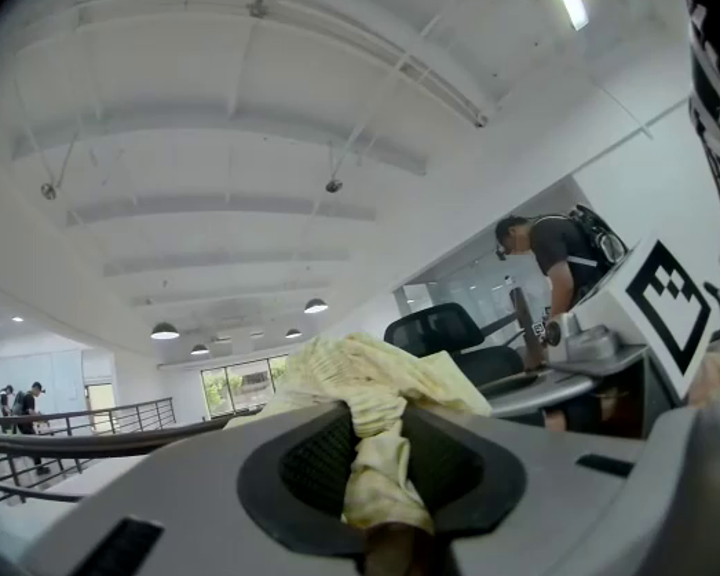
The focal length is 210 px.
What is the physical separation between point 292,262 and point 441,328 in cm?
429.6

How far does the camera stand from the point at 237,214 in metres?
3.011

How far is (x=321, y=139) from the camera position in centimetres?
218.1

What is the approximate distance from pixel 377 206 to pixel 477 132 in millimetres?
2151

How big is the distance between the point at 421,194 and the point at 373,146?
1141 mm

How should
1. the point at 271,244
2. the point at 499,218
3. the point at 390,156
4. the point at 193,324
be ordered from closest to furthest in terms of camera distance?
the point at 499,218 → the point at 390,156 → the point at 271,244 → the point at 193,324

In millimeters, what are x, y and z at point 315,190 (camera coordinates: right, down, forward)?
(-726, -1581, 3191)

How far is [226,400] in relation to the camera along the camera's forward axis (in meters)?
5.253

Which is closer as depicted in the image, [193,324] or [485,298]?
[485,298]

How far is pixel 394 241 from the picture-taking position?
3900 millimetres

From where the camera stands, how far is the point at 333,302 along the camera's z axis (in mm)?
6387

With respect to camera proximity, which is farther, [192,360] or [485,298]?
[192,360]

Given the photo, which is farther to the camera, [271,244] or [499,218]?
[271,244]

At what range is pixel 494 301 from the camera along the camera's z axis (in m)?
3.968

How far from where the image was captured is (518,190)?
1941mm

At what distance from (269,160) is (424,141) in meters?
2.176

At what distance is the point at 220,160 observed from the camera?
2133 mm

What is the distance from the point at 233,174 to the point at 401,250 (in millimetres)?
2965

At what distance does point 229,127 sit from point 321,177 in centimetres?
149.7

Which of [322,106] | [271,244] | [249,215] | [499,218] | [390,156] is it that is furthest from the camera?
[271,244]

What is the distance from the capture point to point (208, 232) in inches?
122.25

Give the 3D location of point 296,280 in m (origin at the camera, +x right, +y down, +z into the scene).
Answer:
(-1.652, -0.202, 5.313)

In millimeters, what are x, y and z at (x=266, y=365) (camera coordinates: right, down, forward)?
(-2889, 2365, 5864)
